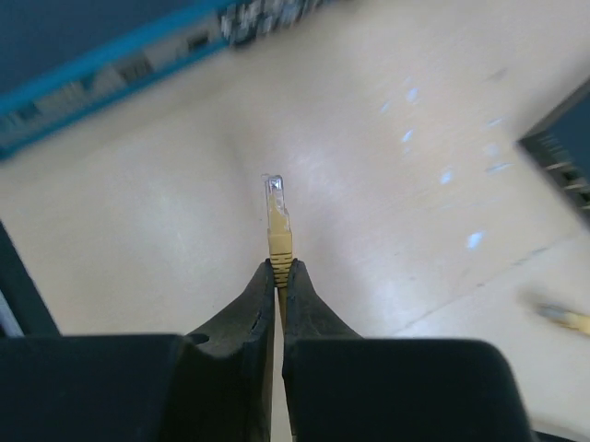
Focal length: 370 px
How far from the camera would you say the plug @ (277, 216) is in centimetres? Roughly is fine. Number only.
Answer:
14
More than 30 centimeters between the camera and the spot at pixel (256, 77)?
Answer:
Nope
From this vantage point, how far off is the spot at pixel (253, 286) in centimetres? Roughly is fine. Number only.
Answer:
11
